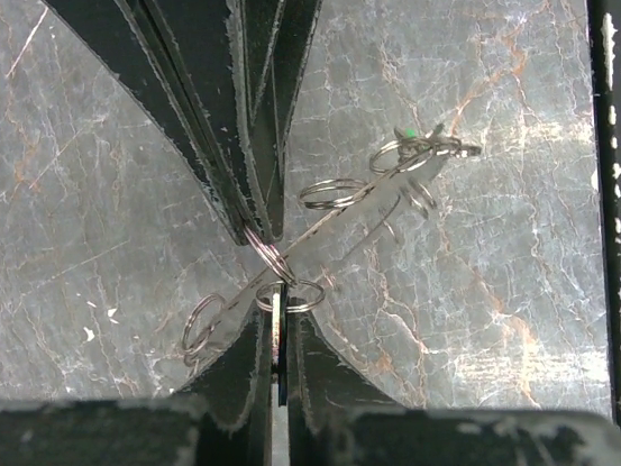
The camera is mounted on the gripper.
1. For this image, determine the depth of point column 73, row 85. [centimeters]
The depth is 35.7 centimeters.
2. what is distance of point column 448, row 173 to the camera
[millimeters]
316 millimeters or so.
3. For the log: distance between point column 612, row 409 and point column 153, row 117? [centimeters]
About 31.9 centimeters, straight-line.
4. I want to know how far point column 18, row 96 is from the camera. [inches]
Roughly 14.3 inches from the viewpoint.
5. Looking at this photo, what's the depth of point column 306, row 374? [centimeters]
About 8.7 centimeters from the camera.
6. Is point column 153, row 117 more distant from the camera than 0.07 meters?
yes
